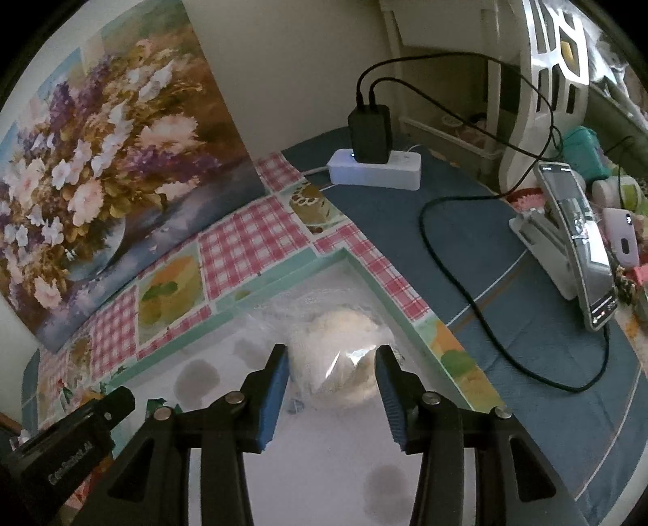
I want to know how far the point at <526, 295> is from the camera. Report lengths in m. Return JSON.
Answer: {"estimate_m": 0.171}
What distance is the point at <233, 243> from the camera at? Report lengths in m. Return JSON.
Answer: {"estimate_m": 0.280}
How far into the scene is the point at <372, 337>, counting from the camera? Report lengths in m. Return JSON.
Answer: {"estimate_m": 0.129}
What distance separates the point at <391, 402> from the camera? Report lengths in m. Return JSON.
Answer: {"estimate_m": 0.084}
